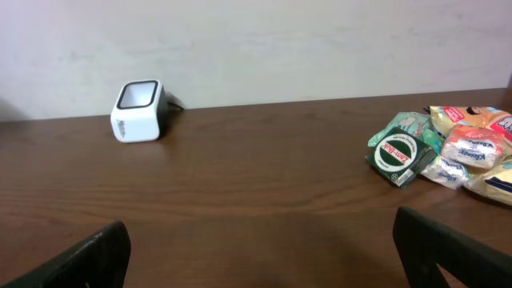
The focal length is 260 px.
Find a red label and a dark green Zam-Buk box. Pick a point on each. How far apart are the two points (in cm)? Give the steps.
Red label: at (454, 114), depth ≈ 36.8 cm
Dark green Zam-Buk box: at (401, 156), depth ≈ 33.6 cm
Gap across the image ≈ 11.1 cm
Depth gap = 36.8 - 33.6 = 3.2 cm
Straight-line distance = √(gap across the image² + depth gap²) = √(11.1² + 3.2²) = 11.6 cm
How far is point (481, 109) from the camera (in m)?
0.370
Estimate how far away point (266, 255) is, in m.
0.272
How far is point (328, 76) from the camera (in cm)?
57.4
